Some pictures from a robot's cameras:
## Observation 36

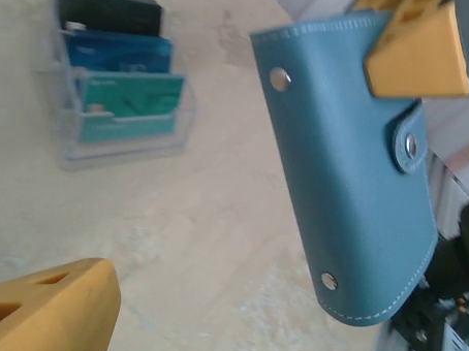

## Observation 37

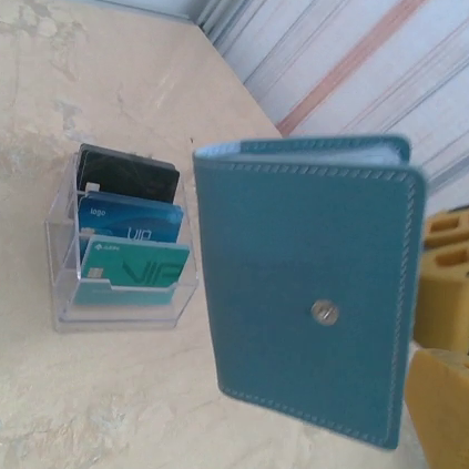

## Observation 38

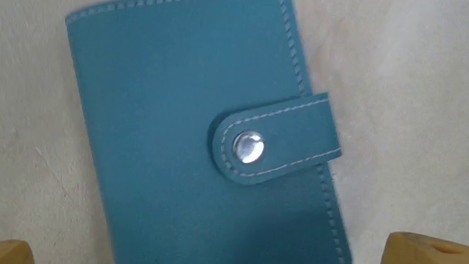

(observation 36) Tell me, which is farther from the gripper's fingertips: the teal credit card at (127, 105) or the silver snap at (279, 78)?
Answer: The teal credit card.
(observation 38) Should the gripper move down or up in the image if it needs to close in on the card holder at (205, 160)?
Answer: Up.
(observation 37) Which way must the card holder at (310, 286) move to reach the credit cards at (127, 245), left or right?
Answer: Left.
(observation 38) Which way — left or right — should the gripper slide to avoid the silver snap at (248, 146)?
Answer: Left.
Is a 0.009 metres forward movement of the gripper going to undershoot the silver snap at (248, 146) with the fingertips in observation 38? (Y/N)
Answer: Y.
